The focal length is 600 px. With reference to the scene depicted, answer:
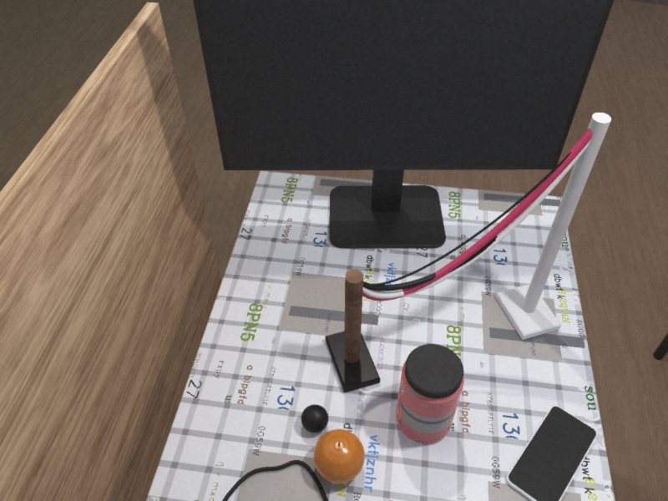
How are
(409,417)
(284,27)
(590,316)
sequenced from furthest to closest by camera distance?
(590,316) > (284,27) > (409,417)

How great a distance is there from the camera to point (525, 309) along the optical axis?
39.07 inches

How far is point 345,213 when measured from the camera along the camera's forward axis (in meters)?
1.168

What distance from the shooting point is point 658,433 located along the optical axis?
1593 mm

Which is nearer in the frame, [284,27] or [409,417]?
[409,417]

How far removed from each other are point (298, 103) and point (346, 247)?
283mm

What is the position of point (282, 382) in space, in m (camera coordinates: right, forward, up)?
(-0.080, 0.927, -0.204)

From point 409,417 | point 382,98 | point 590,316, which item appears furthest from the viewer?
point 590,316

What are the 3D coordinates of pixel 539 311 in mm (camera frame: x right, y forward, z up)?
(344, 998, -101)

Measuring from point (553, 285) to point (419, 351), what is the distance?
0.382 metres

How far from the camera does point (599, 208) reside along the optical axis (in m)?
2.184

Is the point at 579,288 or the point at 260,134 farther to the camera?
the point at 579,288

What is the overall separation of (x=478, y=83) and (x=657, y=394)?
1.194 m

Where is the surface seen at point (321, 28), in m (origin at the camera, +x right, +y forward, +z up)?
(-0.019, 0.882, 0.328)

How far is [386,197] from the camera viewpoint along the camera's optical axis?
114.2cm

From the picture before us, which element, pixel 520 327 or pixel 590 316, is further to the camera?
pixel 590 316

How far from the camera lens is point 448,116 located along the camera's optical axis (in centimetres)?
99.4

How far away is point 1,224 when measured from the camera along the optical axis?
0.683 meters

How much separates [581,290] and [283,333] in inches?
50.68

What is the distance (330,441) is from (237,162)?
20.54 inches

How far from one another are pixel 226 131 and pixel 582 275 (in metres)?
1.410

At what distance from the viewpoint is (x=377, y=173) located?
109.8cm

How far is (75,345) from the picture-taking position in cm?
87.4
